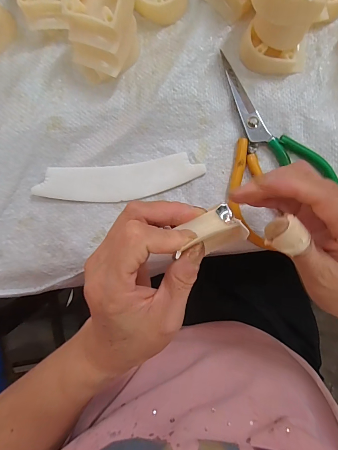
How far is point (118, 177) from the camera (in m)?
0.267
